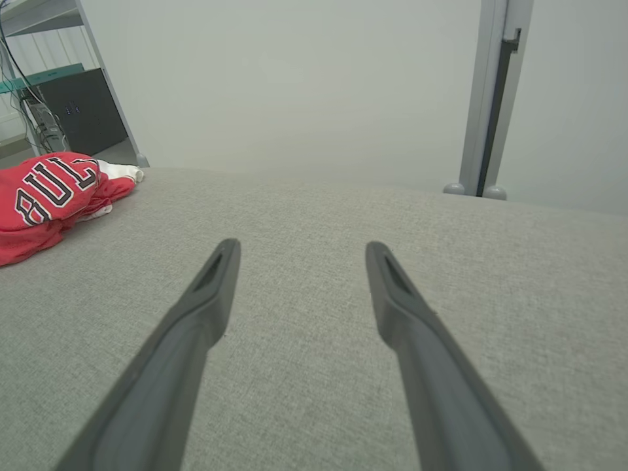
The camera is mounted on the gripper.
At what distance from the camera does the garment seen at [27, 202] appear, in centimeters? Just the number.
32.5
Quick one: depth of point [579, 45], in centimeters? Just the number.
42.8
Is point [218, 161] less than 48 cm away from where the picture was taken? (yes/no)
no
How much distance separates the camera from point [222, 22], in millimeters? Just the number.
645
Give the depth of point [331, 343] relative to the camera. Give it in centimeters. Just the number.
19.8
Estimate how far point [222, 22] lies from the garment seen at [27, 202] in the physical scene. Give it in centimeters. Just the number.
53.2
